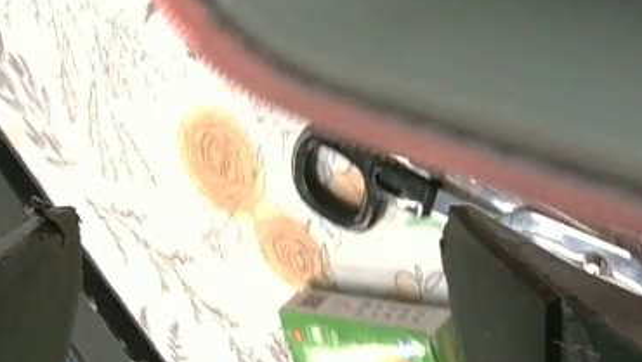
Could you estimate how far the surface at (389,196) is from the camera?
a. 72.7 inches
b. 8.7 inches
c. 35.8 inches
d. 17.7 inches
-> b
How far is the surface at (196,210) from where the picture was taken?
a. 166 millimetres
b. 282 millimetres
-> b
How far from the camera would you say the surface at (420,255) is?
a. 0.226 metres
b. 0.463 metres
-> a
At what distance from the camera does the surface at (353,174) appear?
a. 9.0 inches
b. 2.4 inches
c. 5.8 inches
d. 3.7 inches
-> a
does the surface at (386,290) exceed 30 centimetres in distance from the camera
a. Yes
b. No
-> b
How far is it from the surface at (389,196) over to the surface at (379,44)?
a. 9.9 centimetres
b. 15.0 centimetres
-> a
